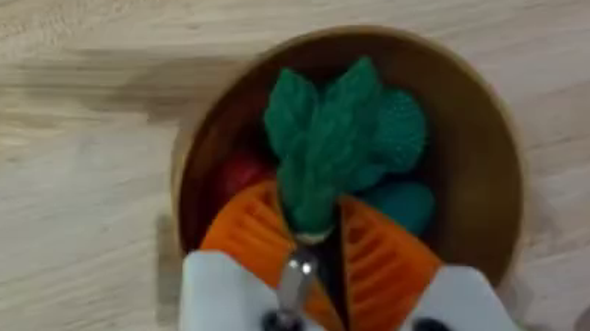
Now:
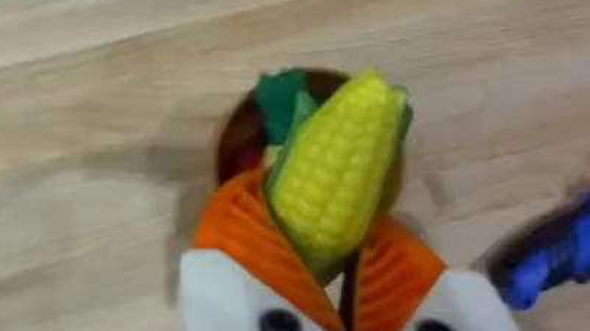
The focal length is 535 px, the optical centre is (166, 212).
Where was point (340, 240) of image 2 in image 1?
moved
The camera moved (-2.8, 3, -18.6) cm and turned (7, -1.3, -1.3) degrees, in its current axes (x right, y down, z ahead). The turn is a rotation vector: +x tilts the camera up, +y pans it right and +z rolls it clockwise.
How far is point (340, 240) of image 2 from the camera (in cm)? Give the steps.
In image 1: it moved, so can't triangulate
Estimated depth: about 16.8 cm
